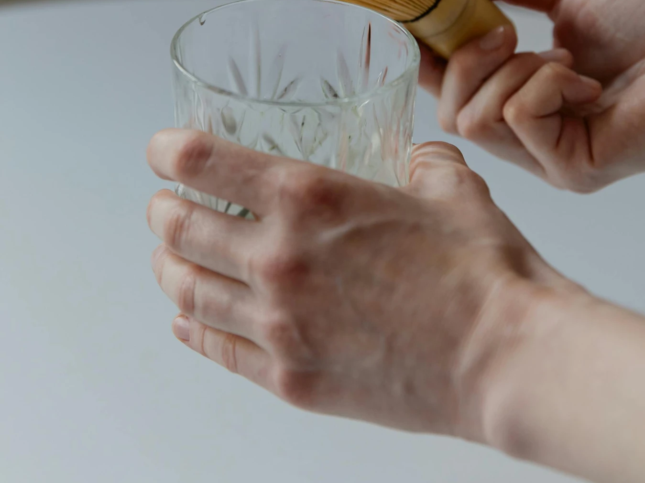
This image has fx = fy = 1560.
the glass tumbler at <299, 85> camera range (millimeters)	548
